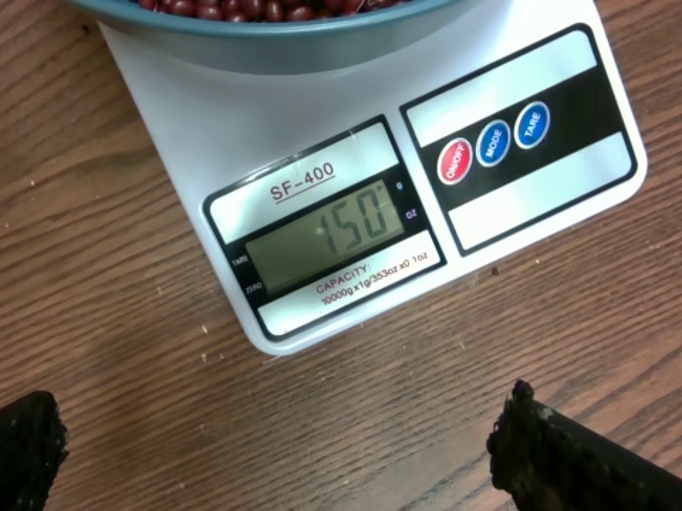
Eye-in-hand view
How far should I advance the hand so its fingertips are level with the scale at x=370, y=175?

8.2 centimetres

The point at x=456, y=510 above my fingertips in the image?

no

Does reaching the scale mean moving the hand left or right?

right

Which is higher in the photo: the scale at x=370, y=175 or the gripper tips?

the scale at x=370, y=175

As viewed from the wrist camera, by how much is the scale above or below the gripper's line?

up 2.8 centimetres

